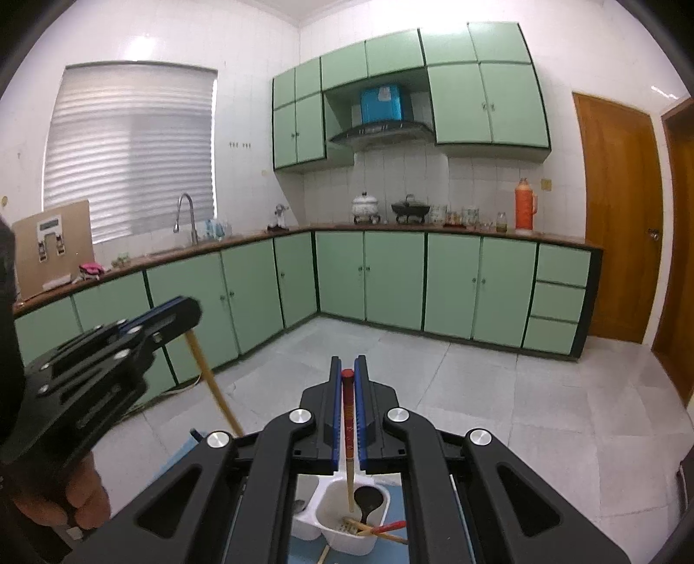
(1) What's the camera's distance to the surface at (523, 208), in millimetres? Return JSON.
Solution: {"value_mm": 1288}
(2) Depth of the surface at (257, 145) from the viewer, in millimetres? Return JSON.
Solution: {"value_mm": 2086}
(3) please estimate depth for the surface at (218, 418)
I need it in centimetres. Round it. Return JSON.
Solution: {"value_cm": 112}
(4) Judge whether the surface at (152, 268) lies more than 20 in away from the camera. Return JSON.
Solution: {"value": true}
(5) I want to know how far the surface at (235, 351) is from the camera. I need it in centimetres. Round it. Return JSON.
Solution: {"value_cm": 160}
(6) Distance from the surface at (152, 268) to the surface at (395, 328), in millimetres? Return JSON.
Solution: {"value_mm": 1722}
